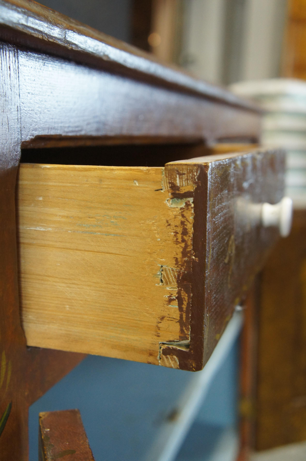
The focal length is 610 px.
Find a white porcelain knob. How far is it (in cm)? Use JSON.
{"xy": [278, 215], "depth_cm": 57.7}
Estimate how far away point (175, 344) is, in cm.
42.9
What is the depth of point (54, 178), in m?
0.437
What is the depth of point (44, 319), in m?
0.456
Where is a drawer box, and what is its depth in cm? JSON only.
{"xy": [142, 253], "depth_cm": 42.4}
